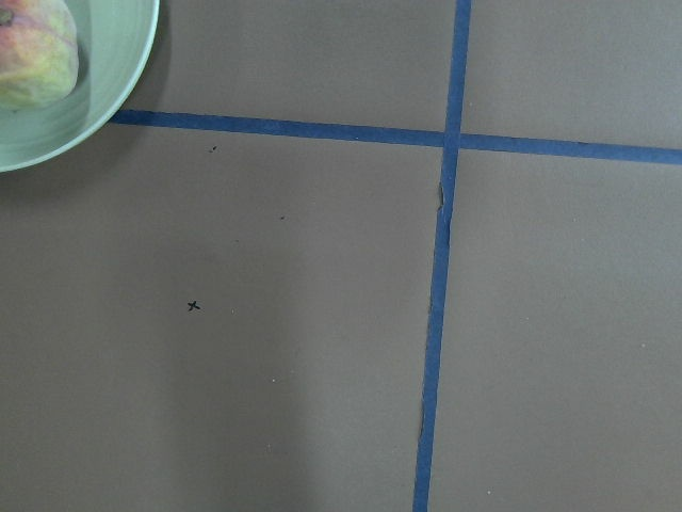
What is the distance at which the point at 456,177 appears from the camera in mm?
332

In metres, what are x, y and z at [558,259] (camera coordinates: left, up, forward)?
(-0.147, -0.004, 0.335)

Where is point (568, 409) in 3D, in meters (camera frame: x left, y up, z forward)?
(-0.156, -0.107, 0.339)

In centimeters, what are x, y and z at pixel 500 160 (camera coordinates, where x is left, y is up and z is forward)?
(-10.6, 6.3, 33.1)

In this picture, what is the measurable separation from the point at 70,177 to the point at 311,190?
16.2 cm

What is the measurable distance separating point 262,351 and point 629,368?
252 mm

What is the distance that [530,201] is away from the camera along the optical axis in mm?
333

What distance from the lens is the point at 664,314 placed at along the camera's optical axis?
337 millimetres

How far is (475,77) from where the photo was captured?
0.33 metres

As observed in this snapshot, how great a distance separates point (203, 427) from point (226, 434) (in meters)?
0.02

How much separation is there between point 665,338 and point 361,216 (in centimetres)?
22.5

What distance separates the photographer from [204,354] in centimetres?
33.8

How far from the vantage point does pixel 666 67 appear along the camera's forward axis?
0.33m

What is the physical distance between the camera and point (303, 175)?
0.33m

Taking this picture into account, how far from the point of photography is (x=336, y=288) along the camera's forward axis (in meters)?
0.34

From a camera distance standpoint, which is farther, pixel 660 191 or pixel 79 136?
pixel 660 191

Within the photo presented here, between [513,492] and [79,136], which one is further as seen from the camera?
[513,492]

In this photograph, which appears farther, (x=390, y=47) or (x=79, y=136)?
(x=390, y=47)

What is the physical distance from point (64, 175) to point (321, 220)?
175 mm

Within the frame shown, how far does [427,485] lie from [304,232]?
0.641 ft

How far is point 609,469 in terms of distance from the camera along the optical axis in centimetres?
34.2
